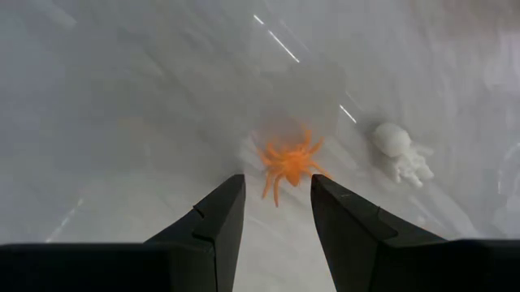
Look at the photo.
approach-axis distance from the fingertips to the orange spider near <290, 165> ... 0.5 centimeters
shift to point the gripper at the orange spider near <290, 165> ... 0.3 centimeters to the right, then 0.9 centimeters up
